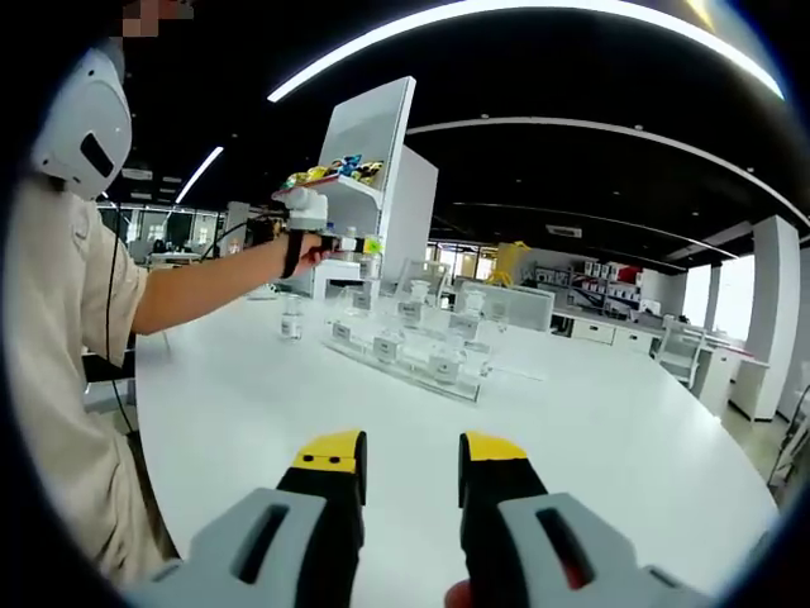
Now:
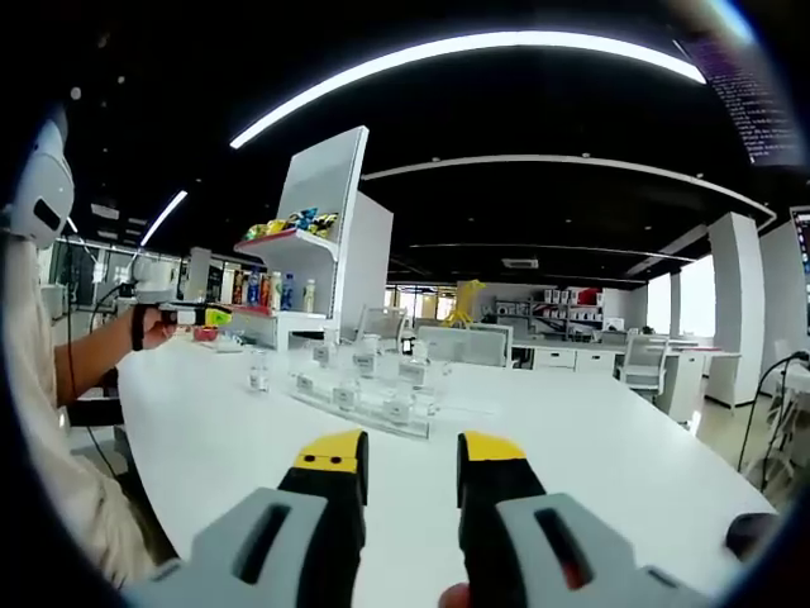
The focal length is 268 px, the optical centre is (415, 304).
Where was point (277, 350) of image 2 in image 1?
[313, 297]
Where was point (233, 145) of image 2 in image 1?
[271, 98]
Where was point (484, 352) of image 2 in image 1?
[523, 315]
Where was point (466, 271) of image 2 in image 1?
[508, 234]
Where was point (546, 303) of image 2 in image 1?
[585, 275]
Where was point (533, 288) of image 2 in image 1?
[574, 258]
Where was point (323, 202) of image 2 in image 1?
[368, 149]
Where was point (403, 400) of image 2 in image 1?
[451, 356]
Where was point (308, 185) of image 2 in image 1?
[351, 134]
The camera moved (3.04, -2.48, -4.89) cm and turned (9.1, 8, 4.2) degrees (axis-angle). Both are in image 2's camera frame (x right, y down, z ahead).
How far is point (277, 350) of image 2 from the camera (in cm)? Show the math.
Same point in image 1: (313, 297)
Lens distortion: too large to triangulate
Depth by eye: about 101.8 cm
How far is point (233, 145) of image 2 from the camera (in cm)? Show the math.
Same point in image 1: (271, 98)
Lens distortion: too large to triangulate
Depth by eye: about 197.0 cm
